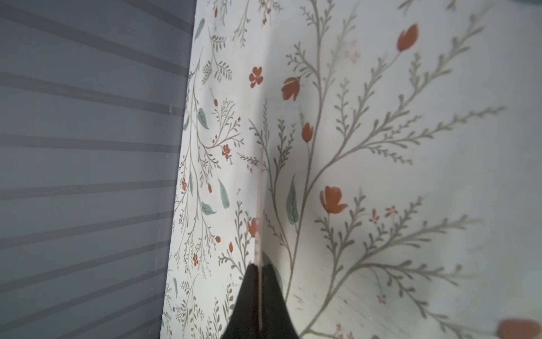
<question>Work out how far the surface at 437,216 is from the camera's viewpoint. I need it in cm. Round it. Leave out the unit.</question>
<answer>8</answer>
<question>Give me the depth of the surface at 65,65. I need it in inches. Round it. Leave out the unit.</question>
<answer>8</answer>
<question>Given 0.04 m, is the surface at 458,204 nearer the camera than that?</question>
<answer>Nope</answer>
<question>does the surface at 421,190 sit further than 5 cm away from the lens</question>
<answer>Yep</answer>
